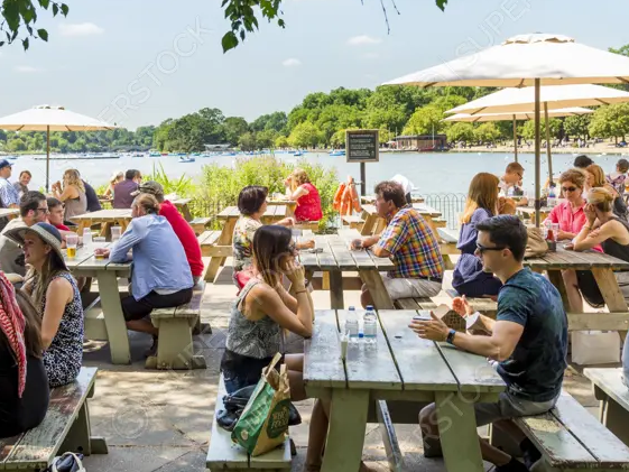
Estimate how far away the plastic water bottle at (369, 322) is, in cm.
326.9
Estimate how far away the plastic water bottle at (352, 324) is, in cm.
341.0
